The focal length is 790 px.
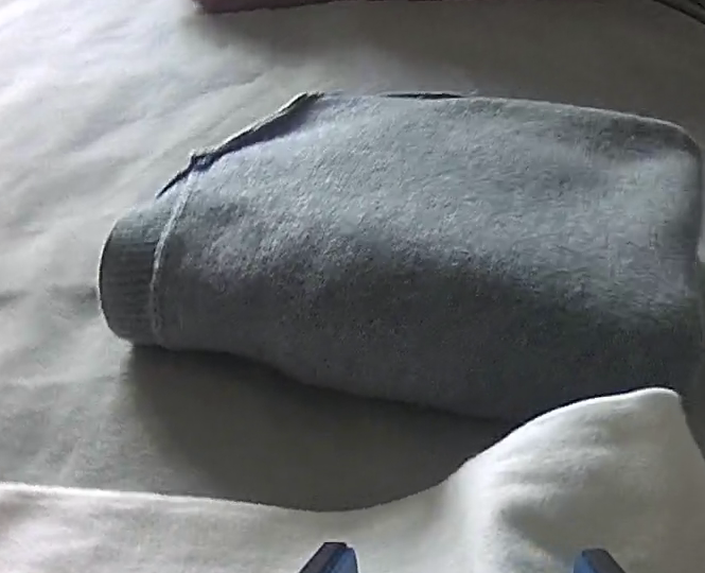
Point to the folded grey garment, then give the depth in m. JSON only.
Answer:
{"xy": [416, 261], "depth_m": 0.235}

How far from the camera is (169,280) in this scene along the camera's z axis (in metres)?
0.258

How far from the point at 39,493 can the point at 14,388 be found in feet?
0.175

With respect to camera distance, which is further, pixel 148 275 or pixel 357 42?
pixel 357 42

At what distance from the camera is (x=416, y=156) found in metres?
0.286

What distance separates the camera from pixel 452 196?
0.861 feet

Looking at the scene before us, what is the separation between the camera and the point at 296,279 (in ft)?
0.796

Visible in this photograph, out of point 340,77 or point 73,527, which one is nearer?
point 73,527

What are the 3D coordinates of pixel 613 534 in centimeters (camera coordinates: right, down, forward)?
(5.3, 5.0, 14.9)

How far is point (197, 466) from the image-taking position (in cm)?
23.5

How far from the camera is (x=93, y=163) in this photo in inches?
16.17

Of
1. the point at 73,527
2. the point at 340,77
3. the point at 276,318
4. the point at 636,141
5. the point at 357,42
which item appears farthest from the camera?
the point at 357,42

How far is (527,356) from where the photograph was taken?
0.735 feet

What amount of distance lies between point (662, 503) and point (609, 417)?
0.072 feet

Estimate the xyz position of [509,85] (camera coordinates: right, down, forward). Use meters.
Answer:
(0.097, -0.130, 0.489)

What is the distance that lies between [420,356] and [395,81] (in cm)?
30.1

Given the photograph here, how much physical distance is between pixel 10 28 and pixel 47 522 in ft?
1.995

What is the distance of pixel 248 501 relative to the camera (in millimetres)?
224
